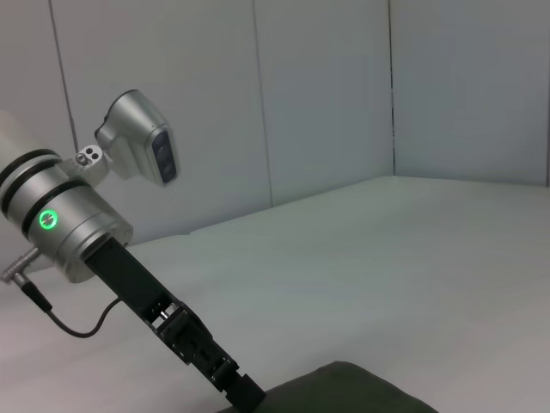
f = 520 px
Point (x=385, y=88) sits 123.9 cm from the camera.
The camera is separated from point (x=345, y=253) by 74.7 cm.
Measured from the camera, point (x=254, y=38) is 100.2 cm away.
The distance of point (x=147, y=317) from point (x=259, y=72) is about 75.1 cm.
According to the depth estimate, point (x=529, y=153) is 100.8 cm from the camera.
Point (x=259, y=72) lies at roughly 102.0 cm from the camera.
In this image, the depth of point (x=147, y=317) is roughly 35.2 cm.
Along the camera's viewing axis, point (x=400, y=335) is 49.0 cm out.
